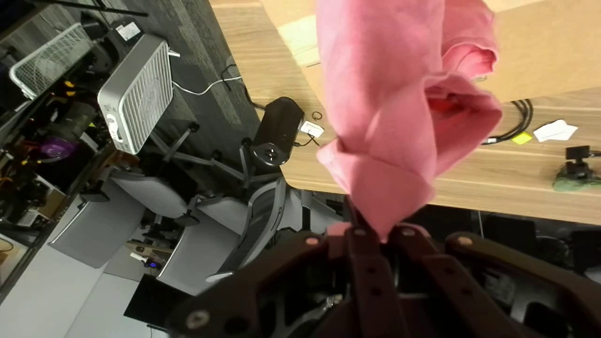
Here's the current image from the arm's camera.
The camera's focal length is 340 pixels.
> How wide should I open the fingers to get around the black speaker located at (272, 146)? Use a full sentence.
The estimated width of the black speaker located at (272, 146) is 0.108m.
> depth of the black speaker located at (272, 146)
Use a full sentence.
From the viewpoint of this photo, the black speaker located at (272, 146) is 0.909m away.
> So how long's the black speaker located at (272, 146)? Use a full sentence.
End to end, the black speaker located at (272, 146) spans about 0.196m.
